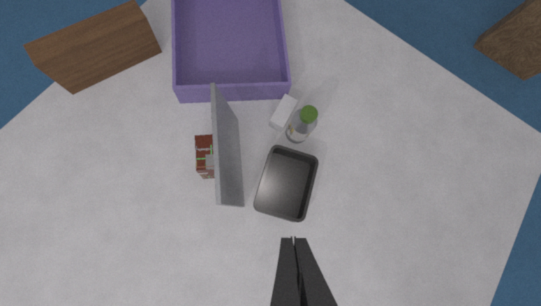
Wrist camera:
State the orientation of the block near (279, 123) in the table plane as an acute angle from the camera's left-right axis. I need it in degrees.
Approx. 62 deg
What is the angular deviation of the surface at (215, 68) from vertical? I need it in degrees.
Approx. 90 deg
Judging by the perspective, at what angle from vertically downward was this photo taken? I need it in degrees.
Approx. 16 deg
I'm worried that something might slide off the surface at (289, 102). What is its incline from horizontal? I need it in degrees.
Approx. 0 deg
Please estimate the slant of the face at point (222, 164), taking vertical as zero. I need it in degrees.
Approx. 13 deg
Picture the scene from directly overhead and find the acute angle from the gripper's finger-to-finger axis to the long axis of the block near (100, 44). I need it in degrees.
Approx. 35 deg
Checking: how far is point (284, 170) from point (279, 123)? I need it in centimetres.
Approx. 9.4 cm
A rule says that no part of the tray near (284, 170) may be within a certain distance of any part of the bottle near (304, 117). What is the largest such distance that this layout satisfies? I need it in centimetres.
Approx. 2.7 cm
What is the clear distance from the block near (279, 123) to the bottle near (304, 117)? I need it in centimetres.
Approx. 0.5 cm
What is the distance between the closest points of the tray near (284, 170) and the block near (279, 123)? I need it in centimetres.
Approx. 4.0 cm
